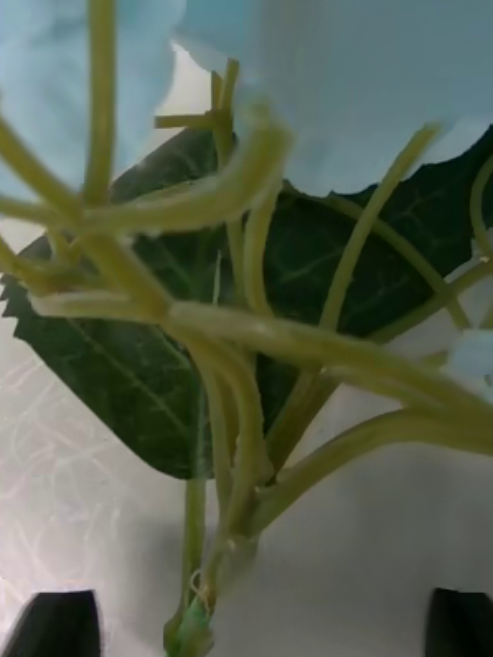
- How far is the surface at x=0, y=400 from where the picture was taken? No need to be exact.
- 13cm
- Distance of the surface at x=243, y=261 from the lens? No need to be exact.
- 10cm
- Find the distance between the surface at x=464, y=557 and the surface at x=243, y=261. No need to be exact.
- 6cm
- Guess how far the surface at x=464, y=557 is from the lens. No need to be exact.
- 11cm
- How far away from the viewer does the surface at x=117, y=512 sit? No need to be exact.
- 12cm
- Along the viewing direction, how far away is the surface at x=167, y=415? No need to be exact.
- 10cm
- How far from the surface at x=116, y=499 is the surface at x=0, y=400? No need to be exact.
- 3cm
